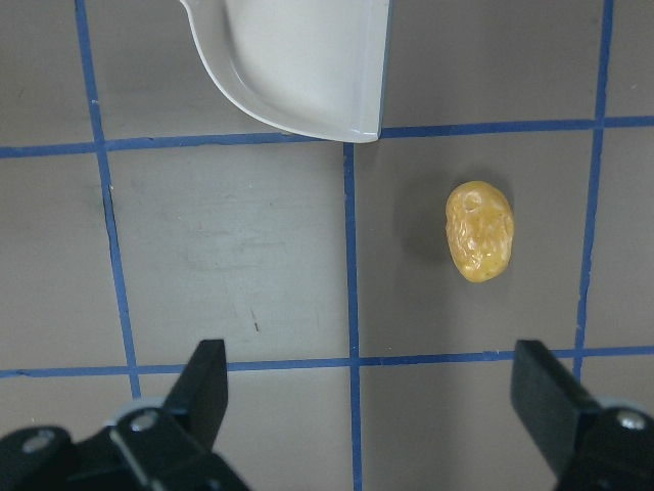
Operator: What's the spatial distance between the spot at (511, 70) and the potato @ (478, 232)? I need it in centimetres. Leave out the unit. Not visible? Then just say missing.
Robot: 15.6
